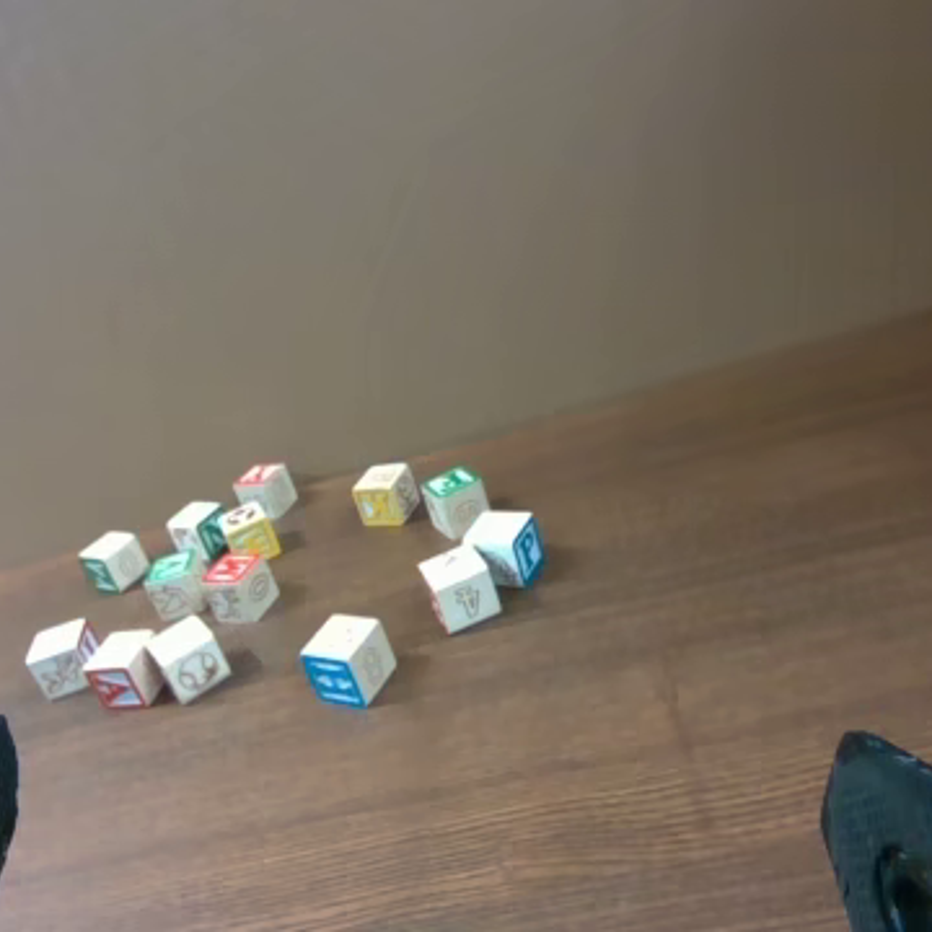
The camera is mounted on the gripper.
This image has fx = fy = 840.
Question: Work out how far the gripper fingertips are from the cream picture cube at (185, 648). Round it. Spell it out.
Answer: thirty-seven centimetres

